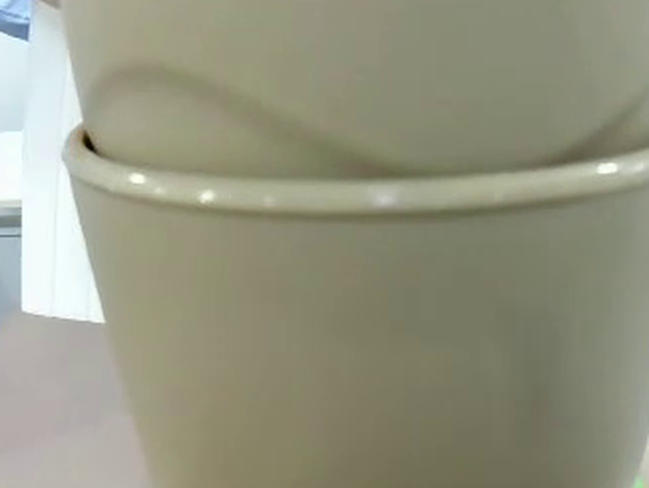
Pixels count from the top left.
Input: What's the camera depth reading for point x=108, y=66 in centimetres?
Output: about 6.3 cm
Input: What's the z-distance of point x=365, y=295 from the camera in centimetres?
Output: about 6.1 cm
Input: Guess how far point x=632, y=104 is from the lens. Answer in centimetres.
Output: about 6.1 cm
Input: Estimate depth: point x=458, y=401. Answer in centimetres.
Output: about 6.7 cm
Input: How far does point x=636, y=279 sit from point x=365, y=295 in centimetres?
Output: about 2.7 cm
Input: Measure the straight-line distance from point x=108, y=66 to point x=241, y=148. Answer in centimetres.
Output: about 1.6 cm
